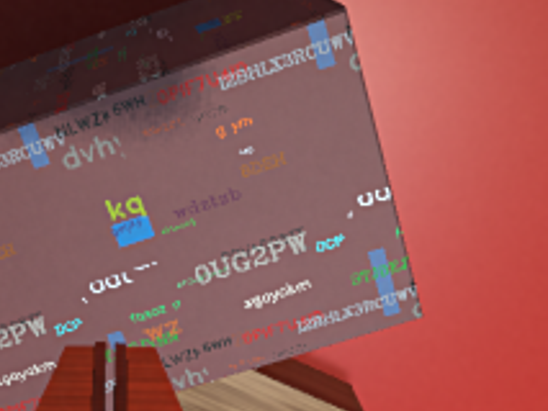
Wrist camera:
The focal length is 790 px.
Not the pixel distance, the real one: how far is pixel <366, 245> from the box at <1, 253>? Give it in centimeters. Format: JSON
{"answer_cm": 8.4}

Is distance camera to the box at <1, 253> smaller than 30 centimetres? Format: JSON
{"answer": true}

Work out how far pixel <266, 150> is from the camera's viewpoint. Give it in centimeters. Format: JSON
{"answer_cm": 17.5}

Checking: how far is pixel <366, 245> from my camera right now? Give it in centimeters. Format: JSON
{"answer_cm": 19.0}

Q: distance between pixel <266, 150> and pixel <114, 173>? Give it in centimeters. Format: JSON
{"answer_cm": 3.4}

